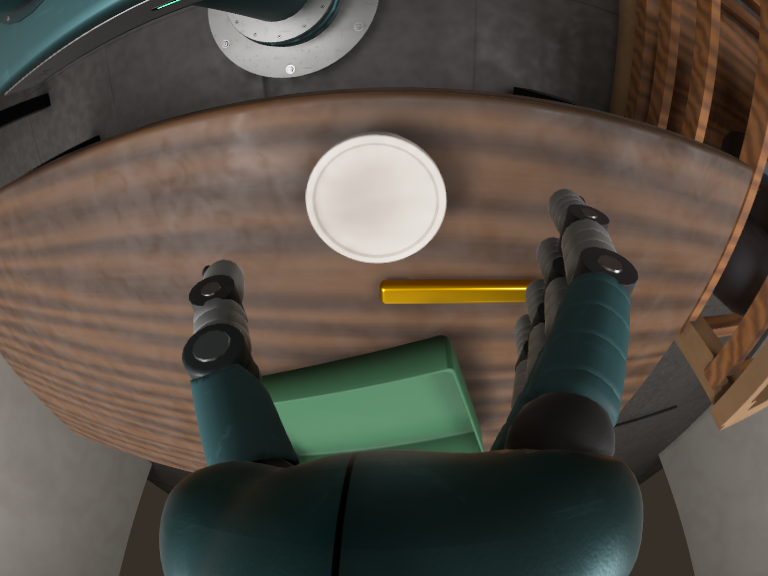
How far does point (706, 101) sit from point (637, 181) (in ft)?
1.944

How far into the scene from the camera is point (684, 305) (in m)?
0.326

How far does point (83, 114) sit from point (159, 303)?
117.8cm

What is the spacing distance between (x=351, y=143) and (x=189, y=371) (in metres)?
0.157

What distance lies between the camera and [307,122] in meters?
0.220

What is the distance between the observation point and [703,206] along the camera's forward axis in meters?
0.238

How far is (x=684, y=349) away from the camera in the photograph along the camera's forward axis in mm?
549

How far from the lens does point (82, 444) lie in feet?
6.593

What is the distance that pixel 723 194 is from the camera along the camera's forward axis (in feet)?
0.736

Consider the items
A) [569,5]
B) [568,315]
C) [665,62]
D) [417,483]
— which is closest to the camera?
[417,483]

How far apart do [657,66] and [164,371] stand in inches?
49.02

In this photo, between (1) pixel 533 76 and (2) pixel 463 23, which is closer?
(2) pixel 463 23

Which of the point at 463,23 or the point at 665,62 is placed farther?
the point at 463,23

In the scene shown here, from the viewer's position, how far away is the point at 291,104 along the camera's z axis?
0.212 meters

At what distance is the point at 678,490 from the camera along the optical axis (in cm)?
231.6

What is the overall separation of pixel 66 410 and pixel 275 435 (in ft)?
3.676

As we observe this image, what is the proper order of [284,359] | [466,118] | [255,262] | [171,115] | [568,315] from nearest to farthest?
[568,315] < [466,118] < [255,262] < [284,359] < [171,115]

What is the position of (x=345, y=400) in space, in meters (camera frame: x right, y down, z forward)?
(-0.052, 0.152, 0.431)

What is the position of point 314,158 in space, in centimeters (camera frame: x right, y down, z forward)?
(-5.3, -9.9, 23.8)

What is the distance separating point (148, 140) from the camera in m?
0.219

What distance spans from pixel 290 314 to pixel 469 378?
0.233m

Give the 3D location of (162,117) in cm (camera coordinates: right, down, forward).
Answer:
(-73.2, -56.3, 82.9)
